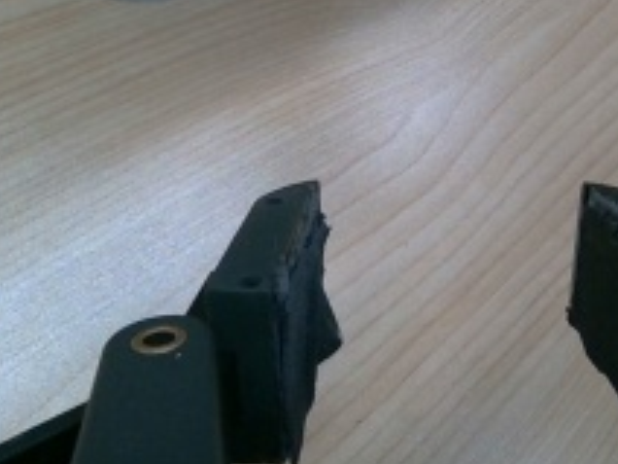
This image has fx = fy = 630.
Say which is more distant from the camera: the spot at (246,386) or the spot at (540,459).
1. the spot at (246,386) 2. the spot at (540,459)
2. the spot at (540,459)
I need to know which of the spot at (462,372) and the spot at (290,407) is farther from the camera.
1. the spot at (290,407) 2. the spot at (462,372)
2. the spot at (462,372)
Let me check the distance from the spot at (1,97) to the spot at (534,196).
1. 15.0 cm 2. 6.8 cm
1. 15.0 cm
